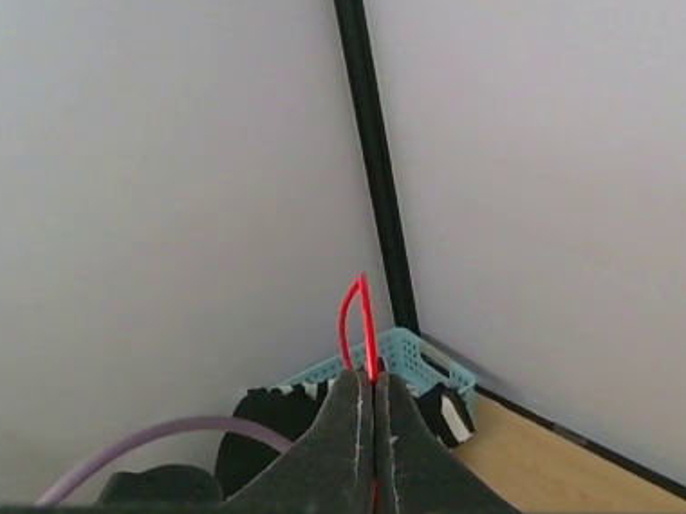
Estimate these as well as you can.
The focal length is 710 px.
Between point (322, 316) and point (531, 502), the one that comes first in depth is point (531, 502).
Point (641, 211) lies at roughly 0.753 m from the camera.
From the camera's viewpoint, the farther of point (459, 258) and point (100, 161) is point (459, 258).
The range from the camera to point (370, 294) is 1.174 m.
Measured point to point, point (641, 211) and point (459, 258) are 0.337 m apart.
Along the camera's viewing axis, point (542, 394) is 1.024 m out.
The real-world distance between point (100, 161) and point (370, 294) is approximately 0.482 m.
